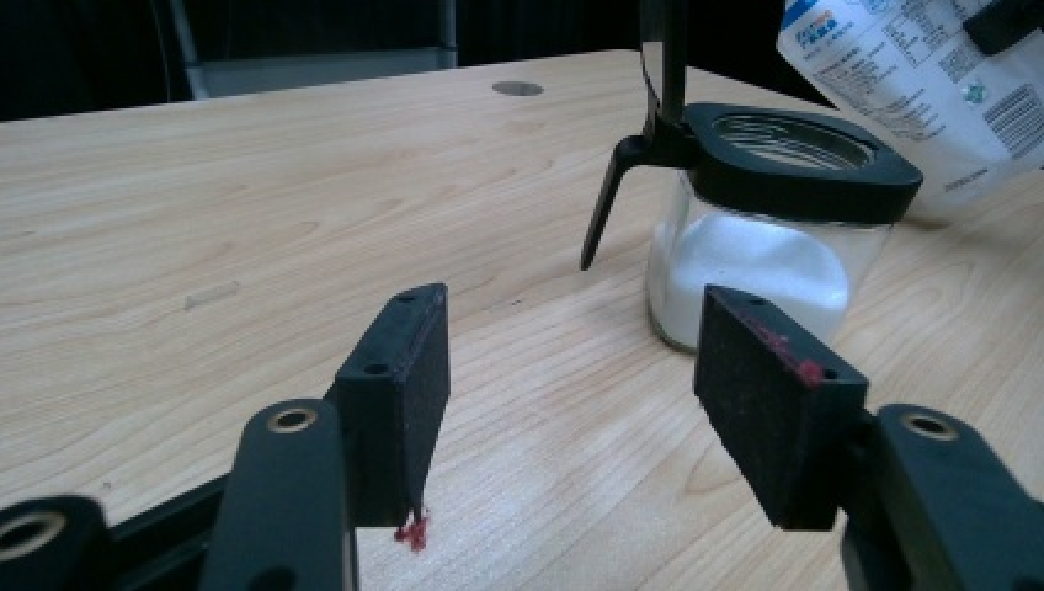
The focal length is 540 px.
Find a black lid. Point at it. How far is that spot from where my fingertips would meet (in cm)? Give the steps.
Where the fingertips would meet: pixel (568, 331), depth ≈ 11.4 cm
Black lid: pixel (791, 166), depth ≈ 17.0 cm
Ahead = object depth - fingertip depth = 17.0 - 11.4 = 5.6 cm
Right of the fingertips ≈ 7.6 cm
Down from the fingertips ≈ -4.9 cm
Distance = sqrt(ahead^2 + right^2 + down^2) = sqrt(5.6^2 + 7.6^2 + (-4.9)^2) = 10.6 cm
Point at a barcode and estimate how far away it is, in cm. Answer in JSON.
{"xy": [1015, 114], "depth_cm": 27.7}
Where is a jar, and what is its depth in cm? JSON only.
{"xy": [791, 198], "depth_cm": 17.0}
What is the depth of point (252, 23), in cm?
140.5
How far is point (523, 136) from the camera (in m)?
0.408
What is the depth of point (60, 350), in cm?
19.6
